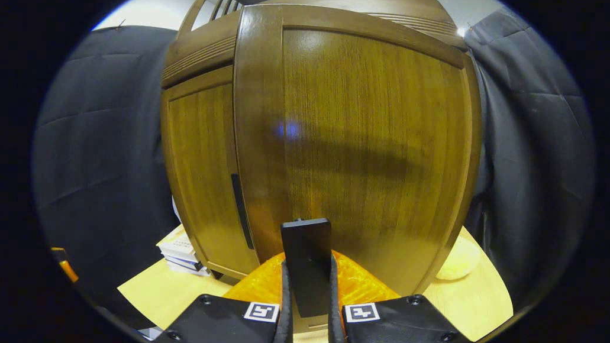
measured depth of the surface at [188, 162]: 314 millimetres
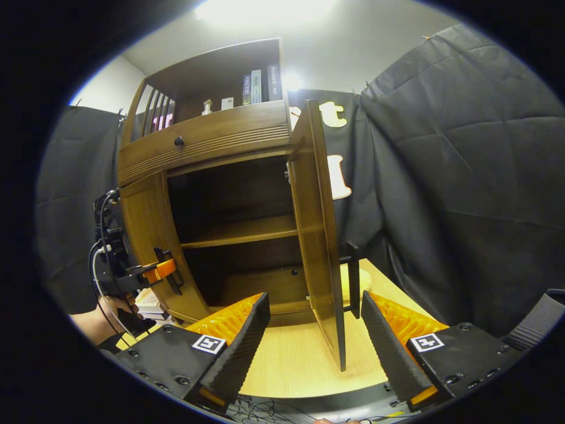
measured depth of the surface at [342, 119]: 1136 millimetres
